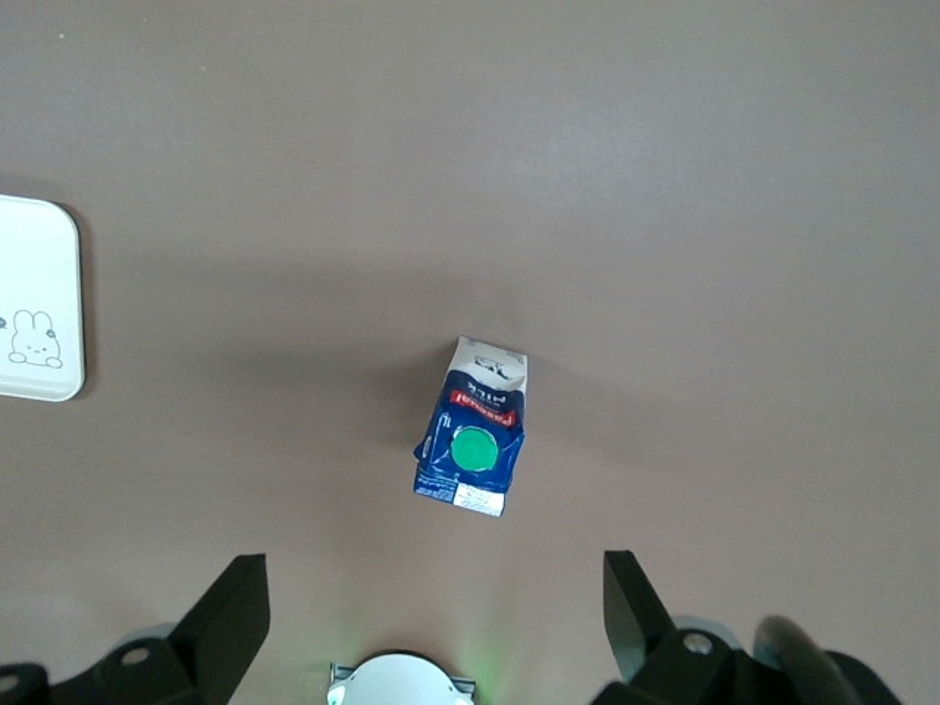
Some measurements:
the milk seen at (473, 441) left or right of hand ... Right.
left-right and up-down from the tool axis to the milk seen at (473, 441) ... Right 1.4 cm; down 3.3 cm.
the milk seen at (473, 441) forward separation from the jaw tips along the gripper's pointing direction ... 25.2 cm.
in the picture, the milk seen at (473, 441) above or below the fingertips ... Above.
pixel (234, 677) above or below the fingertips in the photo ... Below.
